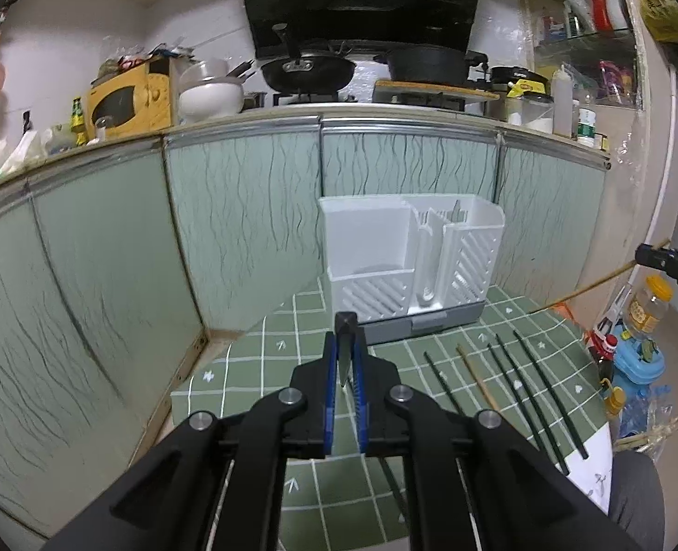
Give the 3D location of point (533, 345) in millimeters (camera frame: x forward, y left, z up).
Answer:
(358, -302, -109)

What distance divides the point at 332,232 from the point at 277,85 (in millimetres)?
736

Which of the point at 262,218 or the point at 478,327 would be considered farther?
the point at 262,218

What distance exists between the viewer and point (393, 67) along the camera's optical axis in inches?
29.77

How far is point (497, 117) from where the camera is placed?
0.826 metres

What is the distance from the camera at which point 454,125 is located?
1.880 ft

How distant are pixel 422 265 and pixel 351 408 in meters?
0.191

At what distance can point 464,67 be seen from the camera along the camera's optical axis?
0.679m

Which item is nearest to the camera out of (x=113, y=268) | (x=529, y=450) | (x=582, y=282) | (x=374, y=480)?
(x=529, y=450)

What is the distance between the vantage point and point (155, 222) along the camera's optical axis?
659mm

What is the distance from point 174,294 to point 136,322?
0.637 feet

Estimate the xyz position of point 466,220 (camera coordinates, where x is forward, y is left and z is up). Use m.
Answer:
(0.409, -0.199, 0.085)

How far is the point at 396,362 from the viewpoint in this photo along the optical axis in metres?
0.351

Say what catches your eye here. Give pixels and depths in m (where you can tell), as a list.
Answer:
- white utensil holder [407,262]: 0.345 m
- green tiled mat [250,359]: 0.351 m
- green cabinet doors [245,224]: 0.739 m
- dark chopstick [345,336]

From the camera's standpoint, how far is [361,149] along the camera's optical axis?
2.056 ft

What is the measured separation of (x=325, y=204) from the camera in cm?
33.3

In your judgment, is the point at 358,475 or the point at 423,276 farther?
the point at 423,276
